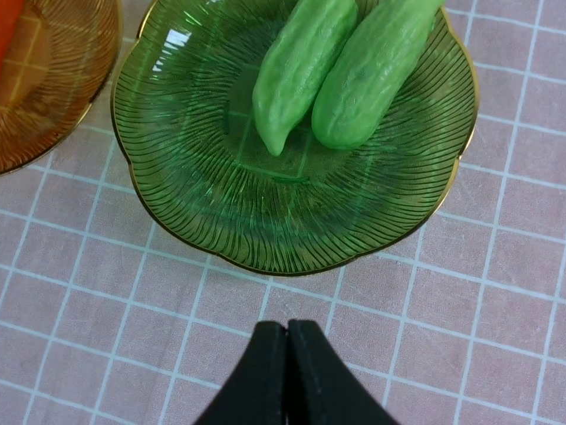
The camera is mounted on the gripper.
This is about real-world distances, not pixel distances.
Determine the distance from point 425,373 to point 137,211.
Looks like 24.3 cm.
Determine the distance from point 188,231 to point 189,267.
Looks like 3.6 cm.
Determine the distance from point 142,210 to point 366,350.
Looks like 19.7 cm.
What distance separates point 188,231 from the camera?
It's 37.5 cm away.
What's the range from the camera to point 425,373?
It's about 37.4 cm away.
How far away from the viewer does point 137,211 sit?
About 40.9 cm from the camera.
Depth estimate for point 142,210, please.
I'd say 40.9 cm.
